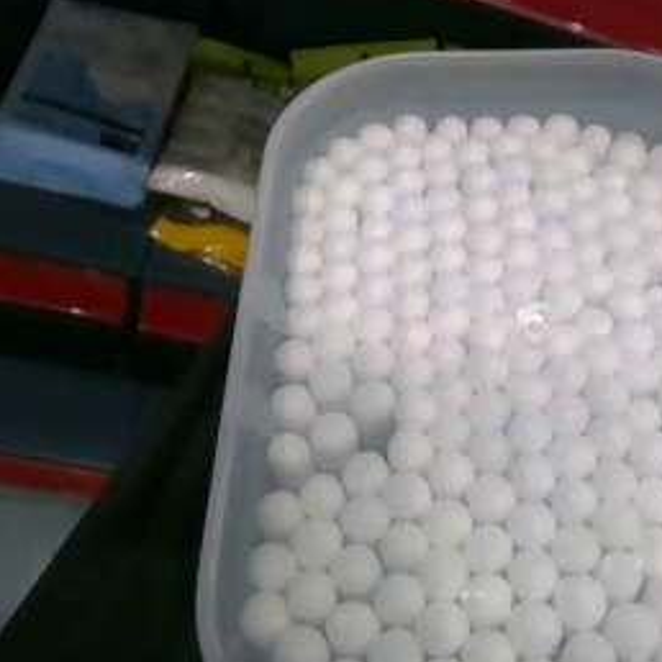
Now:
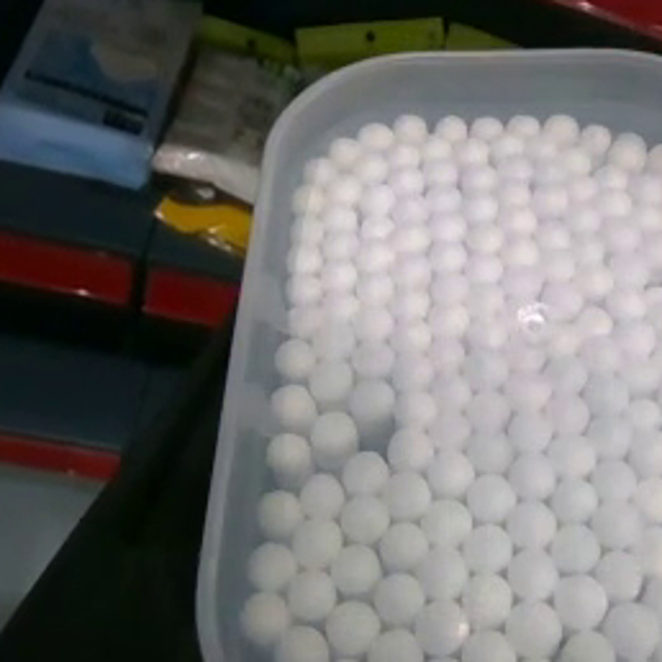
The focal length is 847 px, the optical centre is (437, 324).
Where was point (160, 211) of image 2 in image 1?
[155, 230]
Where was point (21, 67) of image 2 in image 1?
[18, 89]
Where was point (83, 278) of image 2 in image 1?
[78, 297]
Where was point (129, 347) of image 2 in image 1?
[123, 366]
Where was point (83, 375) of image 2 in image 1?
[77, 395]
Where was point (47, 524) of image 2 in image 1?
[40, 545]
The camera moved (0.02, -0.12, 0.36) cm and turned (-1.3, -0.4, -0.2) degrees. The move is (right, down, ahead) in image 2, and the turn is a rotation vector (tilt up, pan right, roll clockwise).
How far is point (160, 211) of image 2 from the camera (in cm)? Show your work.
Same point in image 1: (155, 230)
Lens distortion: small
Without the rotation = (155, 230) rotated by (1.3, 0.4, 0.2) degrees = (161, 210)
Shift in x = 161 - 160 = 1 px, too small to triangulate
Depth: about 71.4 cm
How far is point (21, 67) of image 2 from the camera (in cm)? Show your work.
Same point in image 1: (18, 89)
Lens distortion: small
Without the rotation = (18, 89) rotated by (1.3, 0.4, 0.2) degrees = (23, 68)
Shift in x = 23 - 21 = 2 px, too small to triangulate
Depth: about 67.7 cm
